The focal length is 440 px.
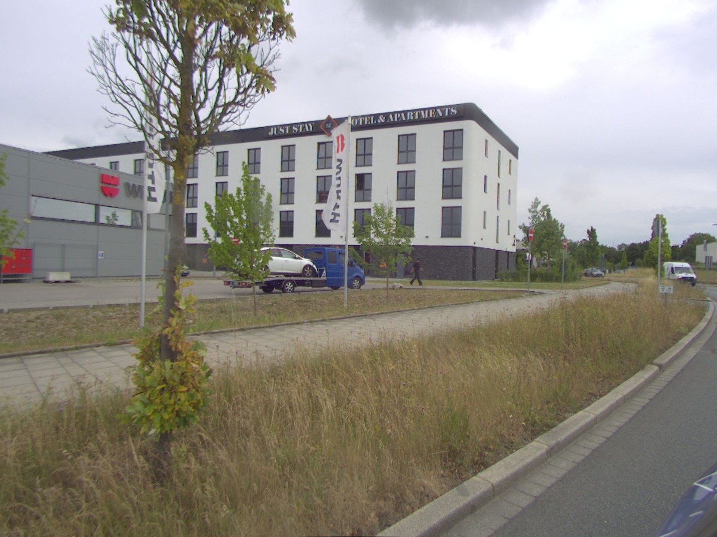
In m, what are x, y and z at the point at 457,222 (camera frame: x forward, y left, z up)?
(37.82, -8.38, 3.74)

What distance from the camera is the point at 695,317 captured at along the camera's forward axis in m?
11.0

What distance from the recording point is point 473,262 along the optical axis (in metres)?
38.9

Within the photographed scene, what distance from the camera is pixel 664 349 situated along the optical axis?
7.19 meters

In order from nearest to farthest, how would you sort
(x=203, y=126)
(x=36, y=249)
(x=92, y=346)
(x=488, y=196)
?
1. (x=203, y=126)
2. (x=92, y=346)
3. (x=36, y=249)
4. (x=488, y=196)

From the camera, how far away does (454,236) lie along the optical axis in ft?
124

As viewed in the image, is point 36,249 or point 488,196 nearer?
point 36,249

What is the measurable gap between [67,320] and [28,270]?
509 inches

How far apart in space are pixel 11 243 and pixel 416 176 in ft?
108

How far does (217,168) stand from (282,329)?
43349 mm

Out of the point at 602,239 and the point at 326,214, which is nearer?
the point at 326,214

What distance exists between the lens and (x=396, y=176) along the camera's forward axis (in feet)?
130

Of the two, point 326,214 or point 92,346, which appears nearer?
point 92,346

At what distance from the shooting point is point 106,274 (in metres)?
27.3

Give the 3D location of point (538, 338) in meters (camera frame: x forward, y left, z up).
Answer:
(8.28, -3.33, -1.25)

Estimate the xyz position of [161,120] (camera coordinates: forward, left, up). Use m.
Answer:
(2.73, 1.22, 0.88)

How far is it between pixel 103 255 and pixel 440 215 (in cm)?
2554

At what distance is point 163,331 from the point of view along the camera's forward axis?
24.6ft

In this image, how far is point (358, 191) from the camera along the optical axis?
4153cm

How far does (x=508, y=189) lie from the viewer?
154ft

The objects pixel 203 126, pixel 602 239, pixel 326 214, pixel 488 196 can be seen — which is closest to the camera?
pixel 203 126

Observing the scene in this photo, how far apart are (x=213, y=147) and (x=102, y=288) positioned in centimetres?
2028

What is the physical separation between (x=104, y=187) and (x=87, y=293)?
11.3 m
